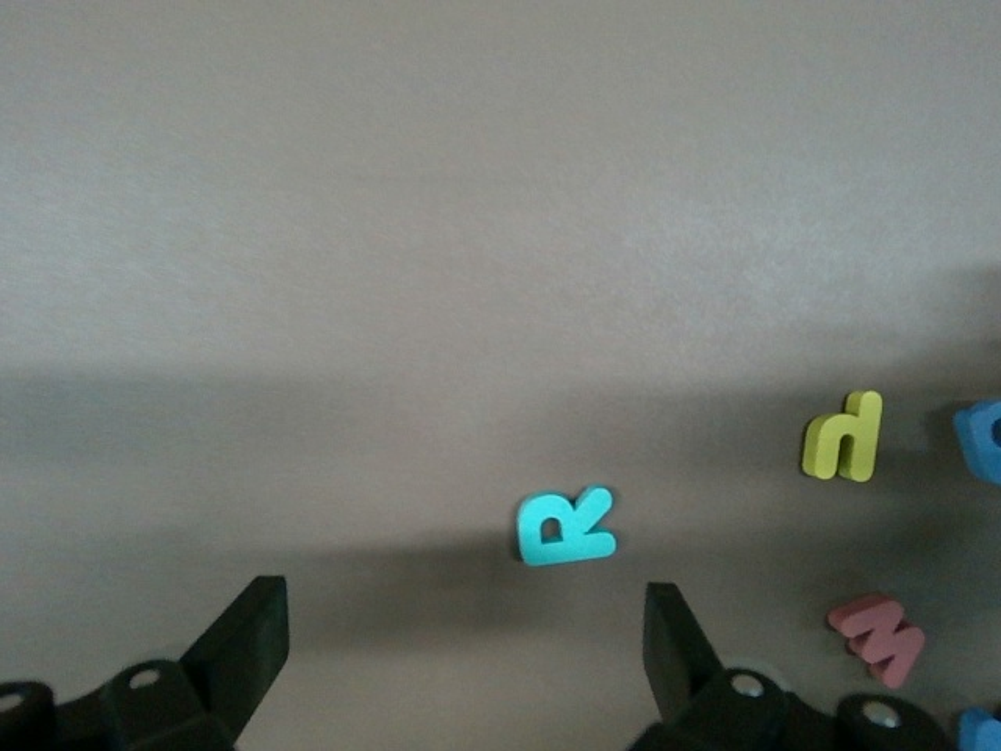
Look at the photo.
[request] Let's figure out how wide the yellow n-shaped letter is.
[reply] about 2.4 centimeters
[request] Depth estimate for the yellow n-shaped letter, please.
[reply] about 21.9 centimeters
